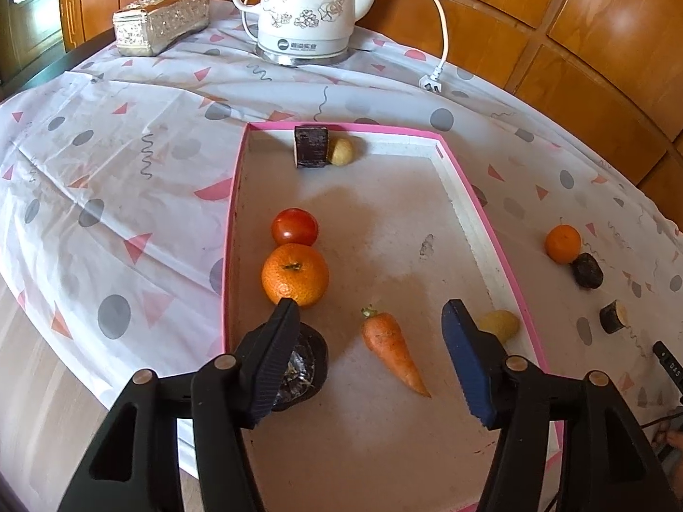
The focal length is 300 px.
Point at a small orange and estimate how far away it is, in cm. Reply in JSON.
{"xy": [563, 244], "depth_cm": 25.6}
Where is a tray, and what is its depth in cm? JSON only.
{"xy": [235, 228], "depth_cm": 18.2}
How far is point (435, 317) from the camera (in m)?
0.20
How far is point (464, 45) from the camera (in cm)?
42.6
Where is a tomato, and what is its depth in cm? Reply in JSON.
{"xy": [294, 228], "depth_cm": 18.5}
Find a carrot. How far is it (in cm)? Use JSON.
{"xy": [394, 346], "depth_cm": 15.8}
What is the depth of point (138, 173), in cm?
20.5
